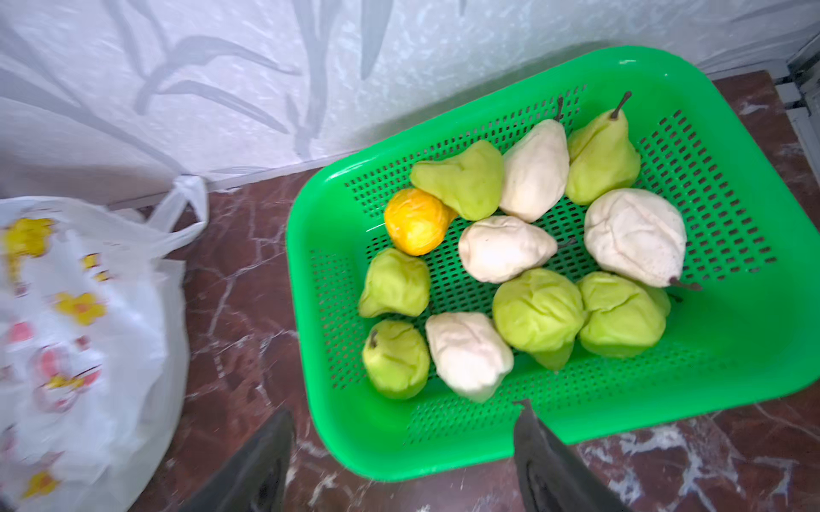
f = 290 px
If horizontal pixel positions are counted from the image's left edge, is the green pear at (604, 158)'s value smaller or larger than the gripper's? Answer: Larger
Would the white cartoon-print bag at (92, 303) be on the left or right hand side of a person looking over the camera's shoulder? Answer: Left
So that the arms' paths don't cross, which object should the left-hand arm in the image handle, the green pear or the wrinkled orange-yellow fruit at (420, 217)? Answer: The wrinkled orange-yellow fruit
